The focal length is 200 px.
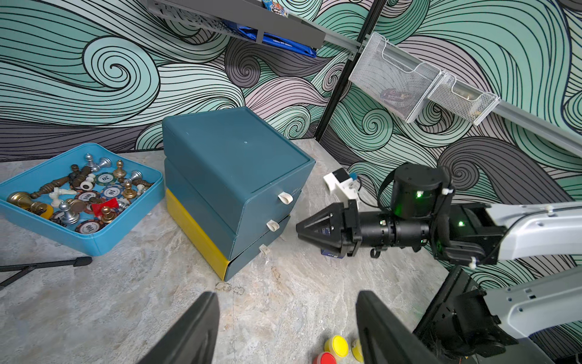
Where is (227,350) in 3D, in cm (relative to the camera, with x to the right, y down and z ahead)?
(-9.8, 25.4, 33.3)

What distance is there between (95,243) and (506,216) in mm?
633

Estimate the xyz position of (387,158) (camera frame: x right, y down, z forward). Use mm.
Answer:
(376, -92, 770)

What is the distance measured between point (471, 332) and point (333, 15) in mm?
827

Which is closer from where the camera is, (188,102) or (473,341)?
(473,341)

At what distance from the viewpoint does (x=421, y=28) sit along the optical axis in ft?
2.007

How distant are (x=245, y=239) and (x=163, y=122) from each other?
0.218 metres

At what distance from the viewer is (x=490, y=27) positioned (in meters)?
0.509

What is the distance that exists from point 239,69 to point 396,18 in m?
0.526

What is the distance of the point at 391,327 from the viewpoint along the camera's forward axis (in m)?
0.069

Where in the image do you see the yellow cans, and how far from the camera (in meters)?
(336,345), 0.358 meters

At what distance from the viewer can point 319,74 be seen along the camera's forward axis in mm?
778

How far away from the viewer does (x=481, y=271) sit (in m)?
0.626

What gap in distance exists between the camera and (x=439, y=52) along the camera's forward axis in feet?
1.937

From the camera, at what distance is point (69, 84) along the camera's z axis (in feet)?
1.429

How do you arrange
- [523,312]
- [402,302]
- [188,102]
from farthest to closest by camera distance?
1. [188,102]
2. [402,302]
3. [523,312]

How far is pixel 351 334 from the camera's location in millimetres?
409

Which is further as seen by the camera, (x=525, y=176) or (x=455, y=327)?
(x=525, y=176)
